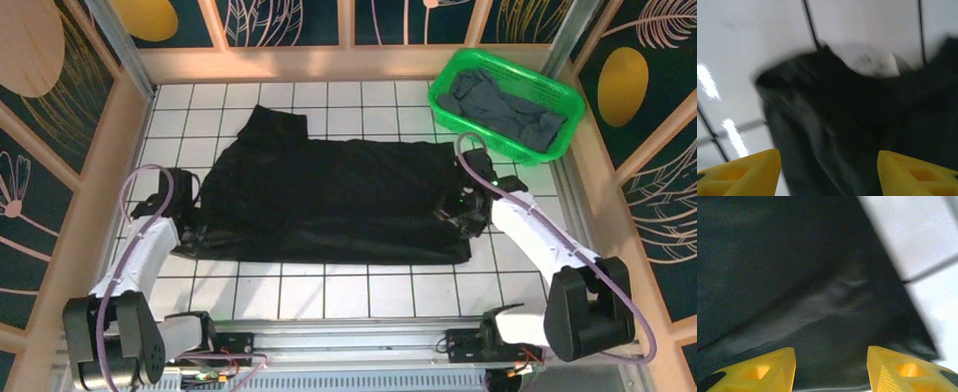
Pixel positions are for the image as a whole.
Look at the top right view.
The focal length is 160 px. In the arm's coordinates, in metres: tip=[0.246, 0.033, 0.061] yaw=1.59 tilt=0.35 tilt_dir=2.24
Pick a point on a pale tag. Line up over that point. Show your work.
Pale tag: at (870, 61)
Spot straight below the gripper: (815, 129)
Gap right in the image ≈ 0.053 m
Gap up in the image ≈ 0.053 m
Image right, in the arm's axes = (cos(yaw), sin(yaw)) = (cos(1.59), sin(1.59)) = (-0.019, 1.000)
Image up, in the arm's axes = (-sin(yaw), cos(yaw)) = (-1.000, -0.019)
Move = gap right × image right + gap up × image up = 0.053 × (-0.019, 1.000) + 0.053 × (-1.000, -0.019) = (-0.054, 0.052) m
Goal = tip + move = (0.246, 0.033) + (-0.054, 0.052) = (0.192, 0.085) m
Length of the move = √((-0.054)² + 0.052²) = 0.075 m
Lined up before moving (within 0.02 m)? 0.075 ≥ 0.02, so no
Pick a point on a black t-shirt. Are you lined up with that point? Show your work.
Black t-shirt: at (860, 135)
Spot straight below the gripper: (815, 129)
Gap right in the image ≈ 0.039 m
Gap up in the image ≈ -0.008 m
Image right, in the arm's axes = (cos(yaw), sin(yaw)) = (cos(1.59), sin(1.59)) = (-0.019, 1.000)
Image up, in the arm's axes = (-sin(yaw), cos(yaw)) = (-1.000, -0.019)
Move = gap right × image right + gap up × image up = 0.039 × (-0.019, 1.000) + (-0.008) × (-1.000, -0.019) = (0.007, 0.039) m
Goal = tip + move = (0.246, 0.033) + (0.007, 0.039) = (0.253, 0.072) m
Length of the move = √(0.007² + 0.039²) = 0.040 m
Lined up (within 0.02 m)? 0.040 ≥ 0.02, so no
